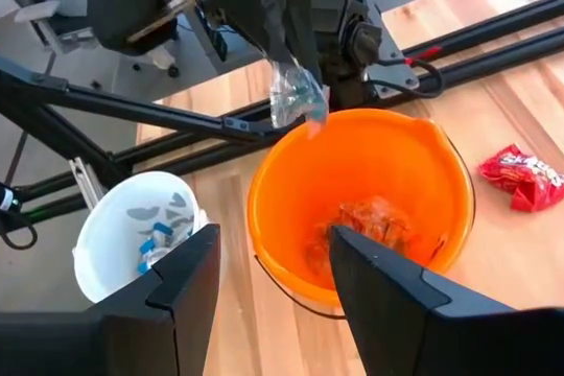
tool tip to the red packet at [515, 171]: 0.329 meters
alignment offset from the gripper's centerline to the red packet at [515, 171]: right by 0.246 meters, down by 0.045 meters
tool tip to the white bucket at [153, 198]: 0.329 meters
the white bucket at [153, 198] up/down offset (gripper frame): down by 0.103 meters
